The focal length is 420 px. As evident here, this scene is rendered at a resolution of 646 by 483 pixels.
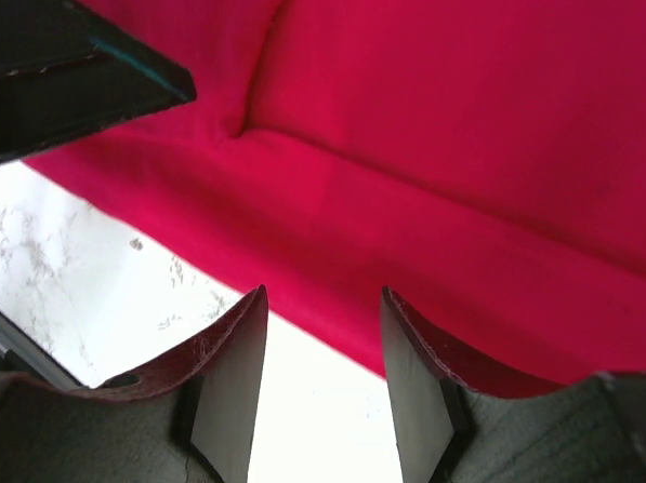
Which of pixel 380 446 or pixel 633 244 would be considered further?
pixel 380 446

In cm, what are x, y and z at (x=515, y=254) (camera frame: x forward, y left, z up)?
(16.3, -7.5, -0.5)

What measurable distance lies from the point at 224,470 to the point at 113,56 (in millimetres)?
143

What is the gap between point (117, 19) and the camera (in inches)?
8.99

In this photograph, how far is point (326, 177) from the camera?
0.629 ft

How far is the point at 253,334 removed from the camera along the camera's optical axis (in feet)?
0.39

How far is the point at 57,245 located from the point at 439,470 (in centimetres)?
31.4

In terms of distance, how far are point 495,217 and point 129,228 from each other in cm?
21.4

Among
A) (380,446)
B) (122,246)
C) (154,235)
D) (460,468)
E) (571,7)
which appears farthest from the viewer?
(122,246)

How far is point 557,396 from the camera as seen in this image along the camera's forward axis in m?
0.04

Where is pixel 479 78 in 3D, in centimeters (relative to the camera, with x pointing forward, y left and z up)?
(15.7, -5.9, 6.1)

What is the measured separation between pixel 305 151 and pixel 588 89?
0.11 meters

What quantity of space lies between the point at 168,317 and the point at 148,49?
0.16 m

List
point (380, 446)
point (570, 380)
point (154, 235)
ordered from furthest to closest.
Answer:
point (154, 235), point (380, 446), point (570, 380)

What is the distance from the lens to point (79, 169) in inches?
9.83

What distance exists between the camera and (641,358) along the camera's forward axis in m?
0.15

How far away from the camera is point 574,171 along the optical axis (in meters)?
0.15

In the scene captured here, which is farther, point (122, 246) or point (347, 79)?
point (122, 246)

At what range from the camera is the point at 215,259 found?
0.23m

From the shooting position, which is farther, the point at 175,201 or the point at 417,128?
the point at 175,201

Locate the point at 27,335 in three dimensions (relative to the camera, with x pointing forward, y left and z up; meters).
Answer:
(0.347, 0.243, -0.077)

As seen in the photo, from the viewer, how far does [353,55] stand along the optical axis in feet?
0.58

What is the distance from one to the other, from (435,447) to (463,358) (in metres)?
0.02
